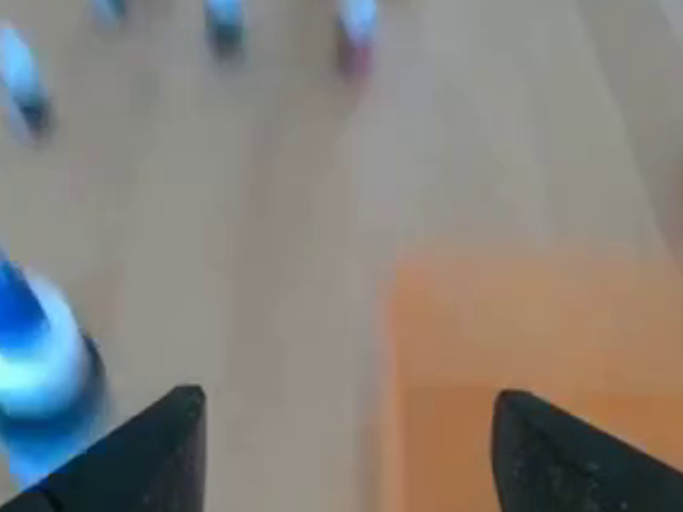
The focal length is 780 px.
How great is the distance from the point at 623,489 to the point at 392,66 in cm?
36.8

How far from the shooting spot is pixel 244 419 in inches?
10.97

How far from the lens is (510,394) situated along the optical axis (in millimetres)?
106

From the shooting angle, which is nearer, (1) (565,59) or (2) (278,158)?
(2) (278,158)

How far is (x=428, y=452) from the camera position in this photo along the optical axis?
279 mm

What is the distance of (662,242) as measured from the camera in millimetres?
361

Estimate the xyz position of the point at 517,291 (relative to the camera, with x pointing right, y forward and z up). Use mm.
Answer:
(57, 263, -12)

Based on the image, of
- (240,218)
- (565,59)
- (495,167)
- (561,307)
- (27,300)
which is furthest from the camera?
(565,59)

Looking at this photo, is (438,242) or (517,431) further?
(438,242)

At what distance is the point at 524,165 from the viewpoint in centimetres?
38.5

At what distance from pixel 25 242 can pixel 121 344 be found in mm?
68

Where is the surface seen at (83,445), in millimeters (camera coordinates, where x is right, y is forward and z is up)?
(-69, 203, -51)

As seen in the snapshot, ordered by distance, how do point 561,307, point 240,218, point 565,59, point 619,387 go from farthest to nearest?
point 565,59
point 240,218
point 619,387
point 561,307

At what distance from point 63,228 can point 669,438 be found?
25.3 cm

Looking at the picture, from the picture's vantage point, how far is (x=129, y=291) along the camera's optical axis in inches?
12.20

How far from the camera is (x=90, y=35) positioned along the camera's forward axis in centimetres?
41.8

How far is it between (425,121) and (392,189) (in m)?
0.05

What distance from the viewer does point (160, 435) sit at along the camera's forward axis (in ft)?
0.29

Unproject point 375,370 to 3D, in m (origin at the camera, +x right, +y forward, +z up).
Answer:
(0.012, 0.299, -0.044)

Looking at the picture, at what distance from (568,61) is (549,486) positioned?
389 millimetres

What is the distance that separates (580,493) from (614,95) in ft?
1.24

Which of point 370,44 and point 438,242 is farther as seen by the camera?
point 370,44

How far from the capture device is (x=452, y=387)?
29.8 cm
